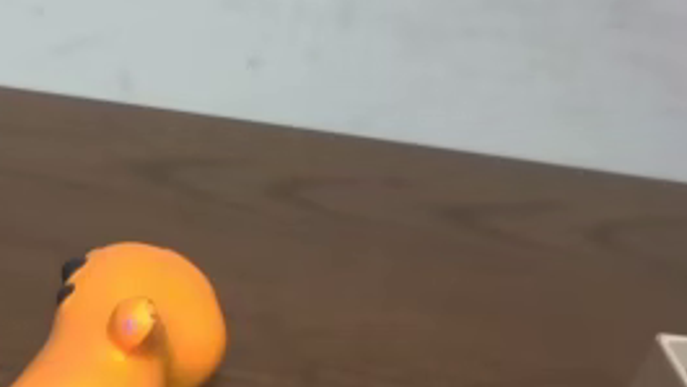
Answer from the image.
Can you tell how far point (514, 372) is from the camera in cm?
The camera is 42.3 cm from point (514, 372).
Based on this photo, what's the distance between point (659, 29) and point (92, 198) in cm?
Close to 39.4 cm.
Compare the depth of point (92, 198) and point (659, 29). Which is farther?
It would be point (659, 29).
Let me know the depth of point (413, 346). Give it in cm.
Point (413, 346) sits about 42.2 cm away.
is point (670, 58) further away than 48 cm from cam
Yes.
Give the depth of point (128, 146) relative to the camera. Give it in cm.
About 54.0 cm.
Camera distance of point (123, 198) in cm?
Somewhere near 48.2 cm.
How far off is point (128, 146) from point (413, 346) in cm?
It comes to 23.5 cm.
